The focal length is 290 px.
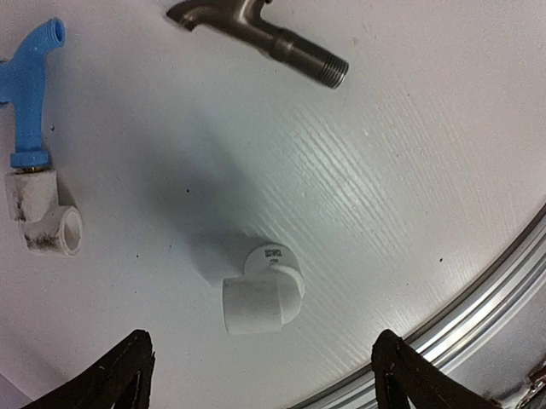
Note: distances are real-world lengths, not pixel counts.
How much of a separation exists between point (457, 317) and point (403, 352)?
0.221 m

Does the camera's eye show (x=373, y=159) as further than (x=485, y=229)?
No

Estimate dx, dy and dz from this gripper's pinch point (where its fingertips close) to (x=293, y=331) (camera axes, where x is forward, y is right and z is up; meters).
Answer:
(0.126, 0.022, -0.055)

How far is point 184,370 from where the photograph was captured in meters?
0.226

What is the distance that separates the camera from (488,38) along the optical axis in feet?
0.528

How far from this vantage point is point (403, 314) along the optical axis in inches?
8.93

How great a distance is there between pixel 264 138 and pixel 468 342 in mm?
300

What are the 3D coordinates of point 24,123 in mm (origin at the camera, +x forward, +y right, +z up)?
(132, -149, 47)

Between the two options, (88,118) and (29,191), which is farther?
(88,118)

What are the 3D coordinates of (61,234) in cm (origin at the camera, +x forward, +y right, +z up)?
(14.8, -12.6, -2.2)

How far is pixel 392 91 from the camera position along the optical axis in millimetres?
170

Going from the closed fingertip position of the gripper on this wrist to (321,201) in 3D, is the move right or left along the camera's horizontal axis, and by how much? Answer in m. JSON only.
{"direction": "right", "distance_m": 0.036}

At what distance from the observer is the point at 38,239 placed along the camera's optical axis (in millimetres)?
142

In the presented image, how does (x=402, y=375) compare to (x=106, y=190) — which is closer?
(x=402, y=375)

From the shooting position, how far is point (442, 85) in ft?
0.561

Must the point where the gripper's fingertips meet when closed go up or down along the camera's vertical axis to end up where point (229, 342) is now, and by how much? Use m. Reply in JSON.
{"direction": "down", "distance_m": 0.065}

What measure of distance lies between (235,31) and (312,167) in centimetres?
9.4

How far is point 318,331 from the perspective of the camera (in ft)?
0.729

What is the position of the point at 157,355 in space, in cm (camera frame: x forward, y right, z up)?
(21.9, -9.5, -13.7)

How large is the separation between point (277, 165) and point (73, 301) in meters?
0.200

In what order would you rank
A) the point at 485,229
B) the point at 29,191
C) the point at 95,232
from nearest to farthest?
the point at 29,191 < the point at 95,232 < the point at 485,229

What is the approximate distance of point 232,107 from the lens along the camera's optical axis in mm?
167

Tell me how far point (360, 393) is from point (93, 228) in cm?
28.9

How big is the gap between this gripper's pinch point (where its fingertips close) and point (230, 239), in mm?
103

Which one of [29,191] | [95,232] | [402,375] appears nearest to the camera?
[402,375]

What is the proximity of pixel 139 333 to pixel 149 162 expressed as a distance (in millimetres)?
114

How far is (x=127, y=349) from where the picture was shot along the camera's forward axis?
0.248 feet
